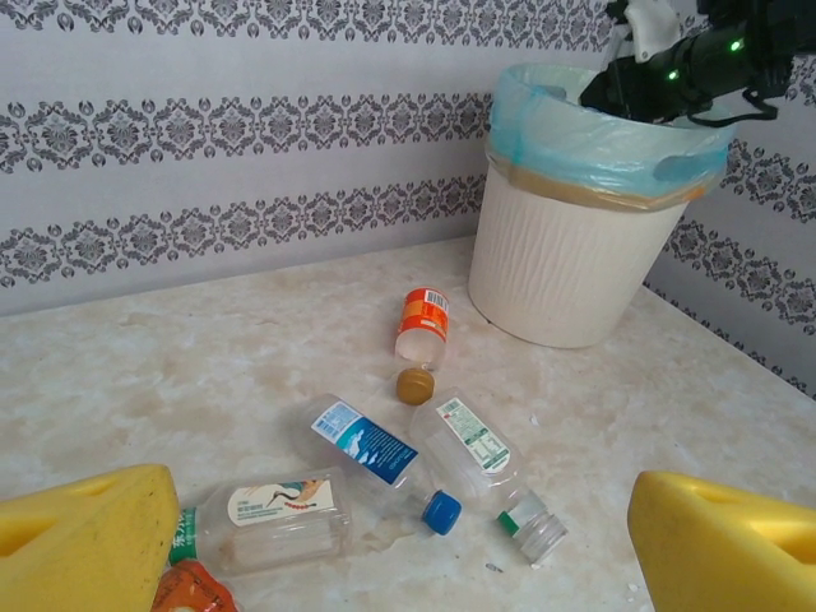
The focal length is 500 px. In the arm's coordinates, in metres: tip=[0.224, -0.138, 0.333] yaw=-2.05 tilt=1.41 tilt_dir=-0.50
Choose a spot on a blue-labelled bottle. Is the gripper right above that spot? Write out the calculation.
Blue-labelled bottle: at (367, 449)
Spot straight below the gripper: below the picture
Offset right in the picture ~ 0.007 m
Offset up in the picture ~ 0.225 m
Picture right, in the arm's axes = (cos(yaw), sin(yaw)) = (cos(-2.05), sin(-2.05)) = (-0.461, -0.887)
Picture up, in the arm's axes = (-sin(yaw), cos(yaw)) = (0.887, -0.461)
Move = offset right * picture right + offset up * picture up = 0.007 * (-0.461, -0.887) + 0.225 * (0.887, -0.461) = (0.196, -0.110) m
New position = tip + move = (0.224, -0.138) + (0.196, -0.110) = (0.420, -0.248) m
Length of the move = sqrt(0.196**2 + (-0.110)**2) = 0.225 m
Lined up (within 0.02 m)? 0.225 >= 0.02, so no
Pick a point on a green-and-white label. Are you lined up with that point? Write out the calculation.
Green-and-white label: at (474, 446)
Spot straight below the gripper: below the picture
Offset right in the picture ~ 0.100 m
Offset up in the picture ~ 0.235 m
Picture right, in the arm's axes = (cos(yaw), sin(yaw)) = (cos(-2.05), sin(-2.05)) = (-0.461, -0.887)
Picture up, in the arm's axes = (-sin(yaw), cos(yaw)) = (0.887, -0.461)
Move = offset right * picture right + offset up * picture up = 0.100 * (-0.461, -0.887) + 0.235 * (0.887, -0.461) = (0.162, -0.197) m
New position = tip + move = (0.224, -0.138) + (0.162, -0.197) = (0.386, -0.335) m
Length of the move = sqrt(0.162**2 + (-0.197)**2) = 0.255 m
Lined up (within 0.02 m)? 0.255 >= 0.02, so no
